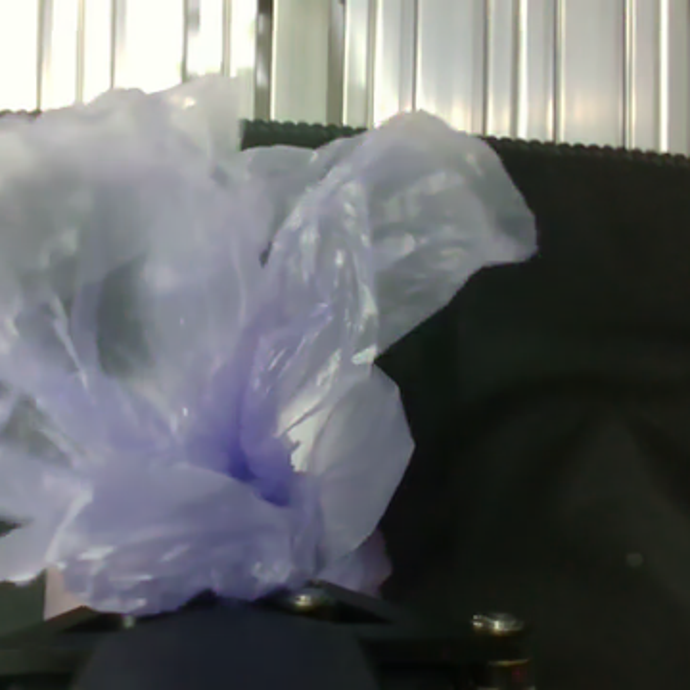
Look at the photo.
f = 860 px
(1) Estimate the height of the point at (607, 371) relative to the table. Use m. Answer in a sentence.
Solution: Its height is 0.000 m.
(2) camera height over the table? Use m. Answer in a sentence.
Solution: It's 0.466 m up.
